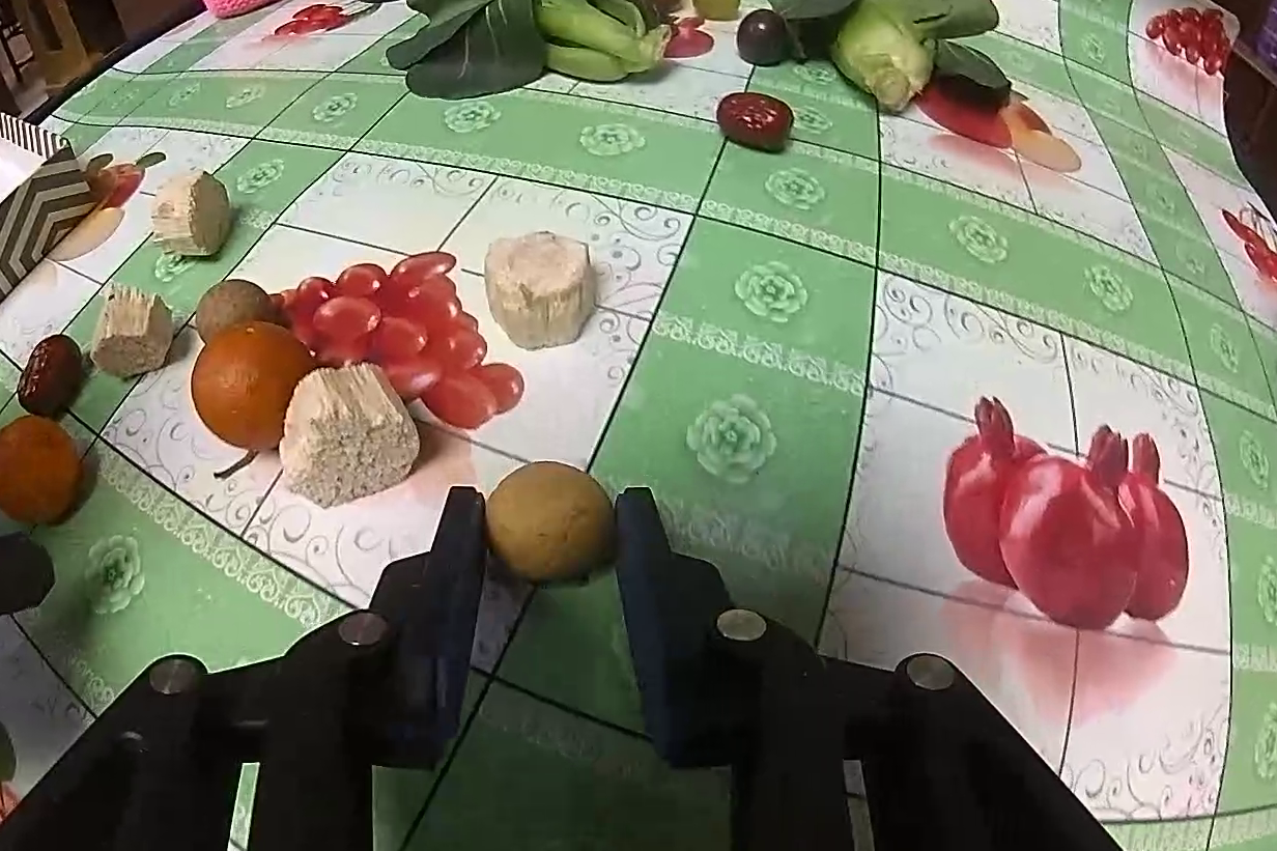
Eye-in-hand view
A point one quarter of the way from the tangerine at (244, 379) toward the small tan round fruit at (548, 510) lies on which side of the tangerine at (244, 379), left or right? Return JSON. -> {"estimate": "right"}
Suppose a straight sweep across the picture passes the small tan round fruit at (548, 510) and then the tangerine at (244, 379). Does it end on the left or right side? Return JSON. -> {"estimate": "left"}
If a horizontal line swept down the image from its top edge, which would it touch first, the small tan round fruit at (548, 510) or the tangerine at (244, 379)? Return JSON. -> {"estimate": "the tangerine"}
